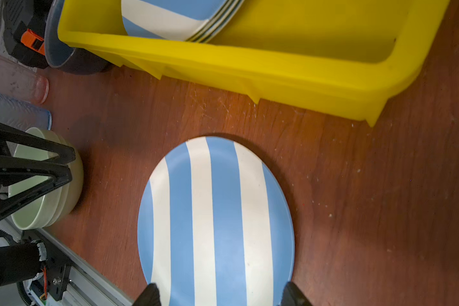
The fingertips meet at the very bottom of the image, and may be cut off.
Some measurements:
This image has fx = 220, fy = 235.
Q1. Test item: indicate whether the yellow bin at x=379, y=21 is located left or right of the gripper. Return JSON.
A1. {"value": "right"}

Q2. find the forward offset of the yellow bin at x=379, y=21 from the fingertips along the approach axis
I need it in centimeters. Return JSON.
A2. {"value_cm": 14.6}

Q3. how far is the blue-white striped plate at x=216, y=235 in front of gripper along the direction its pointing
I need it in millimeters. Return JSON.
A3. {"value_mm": 119}

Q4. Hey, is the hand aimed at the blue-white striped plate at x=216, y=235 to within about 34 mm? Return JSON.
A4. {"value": false}

